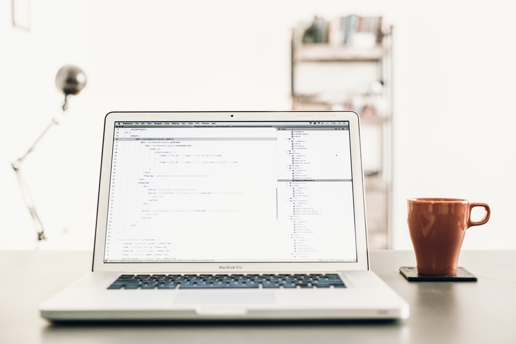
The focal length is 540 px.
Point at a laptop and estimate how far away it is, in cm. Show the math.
Location: (228, 221)
Opposite edges: (97, 229), (362, 214)
Apparent span = √((362 - 97)² + (229 - 214)²) = 265 px
True span ≈ 35.1 cm
Distance = focal length · true span / apparent span = 540 · 35.1 / 265 = 71.5 cm
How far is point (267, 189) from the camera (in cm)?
72.6
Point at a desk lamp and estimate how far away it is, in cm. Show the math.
Location: (68, 87)
Opposite edges: (38, 239), (73, 66)
Apparent span = √((73 - 38)² + (239 - 66)²) = 177 px
True span ≈ 45.3 cm
Distance = focal length · true span / apparent span = 540 · 45.3 / 177 = 138.2 cm
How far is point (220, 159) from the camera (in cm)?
73.7
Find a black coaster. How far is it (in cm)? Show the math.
Location: (456, 277)
Opposite edges: (399, 271), (477, 278)
Apparent span = √((477 - 399)² + (278 - 271)²) = 78 px
True span ≈ 10.5 cm
Distance = focal length · true span / apparent span = 540 · 10.5 / 78 = 72.7 cm
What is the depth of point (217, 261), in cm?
69.9
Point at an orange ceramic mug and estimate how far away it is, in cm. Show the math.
Location: (439, 231)
Opposite edges: (425, 274), (452, 198)
Apparent span = √((452 - 425)² + (274 - 198)²) = 81 px
True span ≈ 10.6 cm
Distance = focal length · true span / apparent span = 540 · 10.6 / 81 = 70.7 cm
